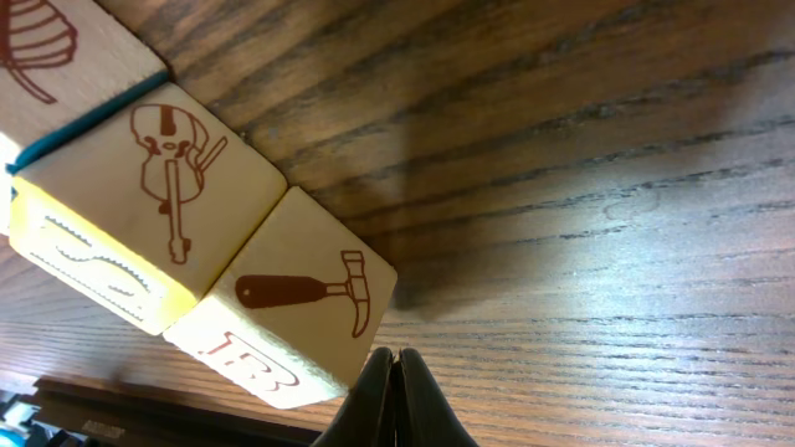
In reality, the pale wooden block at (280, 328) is 3 centimeters wide.
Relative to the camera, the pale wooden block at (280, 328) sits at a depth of 7 centimeters.
